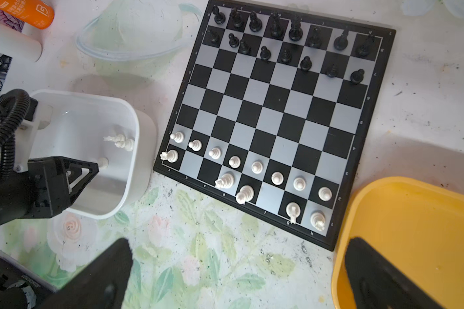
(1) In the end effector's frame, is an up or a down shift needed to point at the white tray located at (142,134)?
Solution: down
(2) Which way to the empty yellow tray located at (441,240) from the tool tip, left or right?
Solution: right
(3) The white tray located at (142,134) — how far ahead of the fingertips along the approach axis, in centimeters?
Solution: 22.3 cm
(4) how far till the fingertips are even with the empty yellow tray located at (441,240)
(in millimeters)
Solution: 114 mm
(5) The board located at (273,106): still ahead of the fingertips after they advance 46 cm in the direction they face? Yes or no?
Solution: no
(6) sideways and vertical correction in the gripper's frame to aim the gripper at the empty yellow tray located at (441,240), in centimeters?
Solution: right by 24.5 cm, down by 14.8 cm
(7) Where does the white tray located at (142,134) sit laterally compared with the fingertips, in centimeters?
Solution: left by 13.8 cm
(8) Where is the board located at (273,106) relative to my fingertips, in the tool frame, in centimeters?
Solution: right by 5.4 cm, down by 3.7 cm, forward by 23.5 cm
